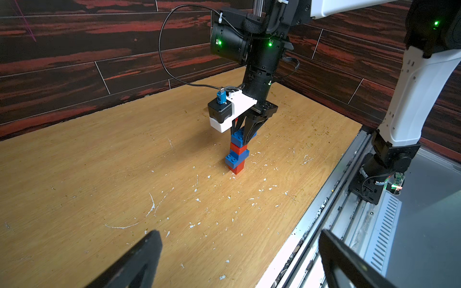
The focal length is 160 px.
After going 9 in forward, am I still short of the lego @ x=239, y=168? yes
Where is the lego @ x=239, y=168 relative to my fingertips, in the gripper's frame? right by 0.3 in, down by 6.4 in, forward by 11.9 in
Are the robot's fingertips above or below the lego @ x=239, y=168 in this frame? below
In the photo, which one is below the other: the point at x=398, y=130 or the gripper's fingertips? the gripper's fingertips
